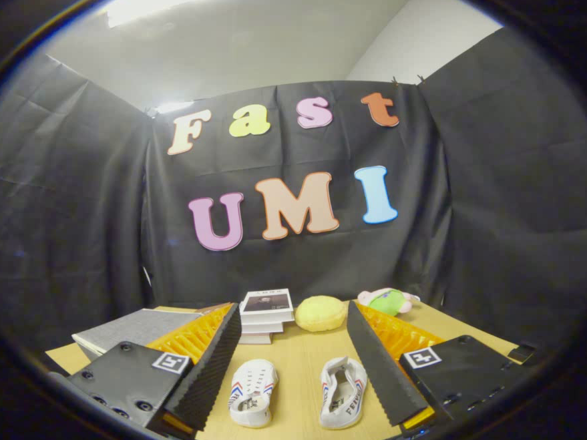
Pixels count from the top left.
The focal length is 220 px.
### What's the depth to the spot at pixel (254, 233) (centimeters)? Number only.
108

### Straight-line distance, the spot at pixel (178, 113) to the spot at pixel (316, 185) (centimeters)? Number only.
114

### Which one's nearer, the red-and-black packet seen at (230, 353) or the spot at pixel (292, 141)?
not found

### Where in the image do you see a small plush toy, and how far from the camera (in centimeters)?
(388, 300), 57 cm

